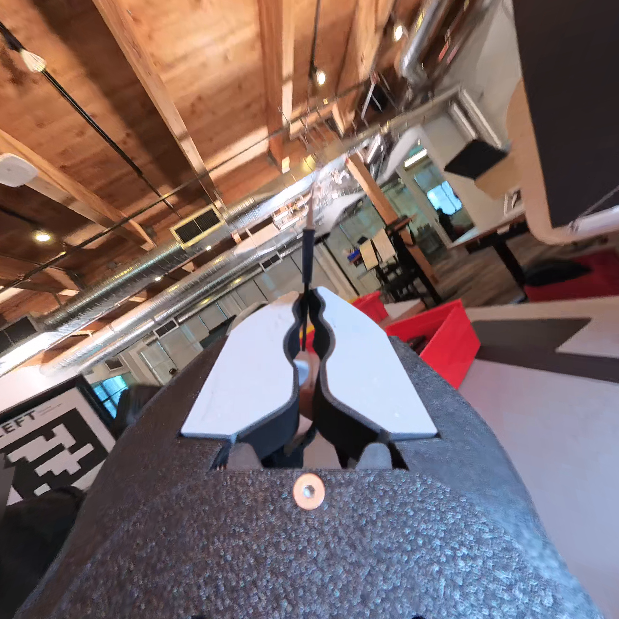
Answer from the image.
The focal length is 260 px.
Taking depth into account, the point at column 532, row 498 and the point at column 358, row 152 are 552 cm apart.
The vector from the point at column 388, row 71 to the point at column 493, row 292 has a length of 417 cm.
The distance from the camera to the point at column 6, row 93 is 187 cm.
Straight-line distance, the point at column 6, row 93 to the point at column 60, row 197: 75 cm.
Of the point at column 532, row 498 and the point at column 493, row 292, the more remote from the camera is the point at column 493, row 292.
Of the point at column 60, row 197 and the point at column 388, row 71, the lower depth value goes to the point at column 60, row 197.
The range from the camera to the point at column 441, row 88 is 453 cm.
